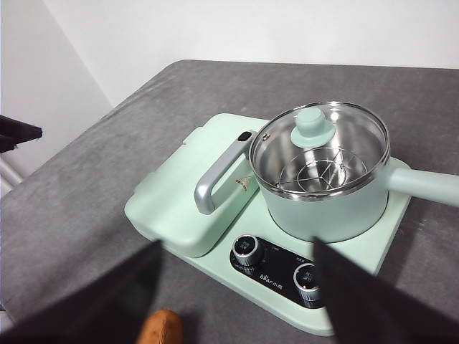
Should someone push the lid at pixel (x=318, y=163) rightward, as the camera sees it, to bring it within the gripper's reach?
no

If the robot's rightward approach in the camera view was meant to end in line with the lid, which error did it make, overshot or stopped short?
stopped short

